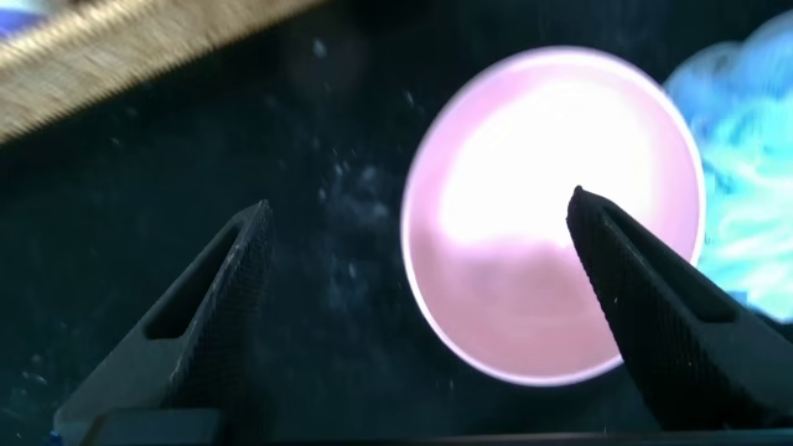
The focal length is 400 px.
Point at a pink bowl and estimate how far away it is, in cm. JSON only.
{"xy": [560, 123], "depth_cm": 21.0}
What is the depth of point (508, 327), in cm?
20.8
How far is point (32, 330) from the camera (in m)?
0.206
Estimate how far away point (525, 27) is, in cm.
23.8
